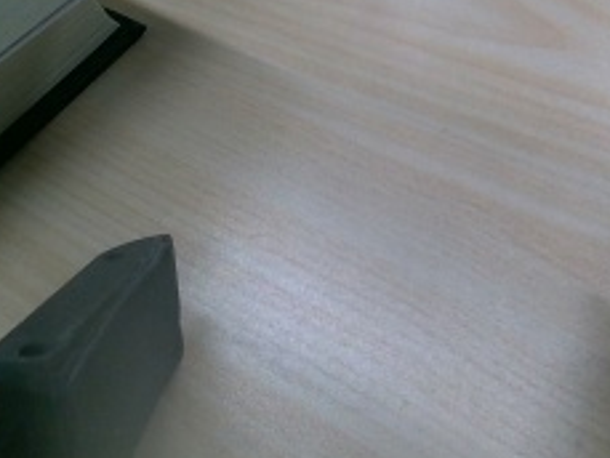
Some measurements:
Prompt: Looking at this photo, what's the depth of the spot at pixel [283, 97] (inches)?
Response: roughly 5.2 inches

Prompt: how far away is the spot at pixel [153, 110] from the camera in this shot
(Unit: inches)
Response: roughly 5.3 inches

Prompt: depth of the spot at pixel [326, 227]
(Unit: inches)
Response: roughly 4.5 inches

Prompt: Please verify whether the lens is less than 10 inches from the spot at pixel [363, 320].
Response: yes

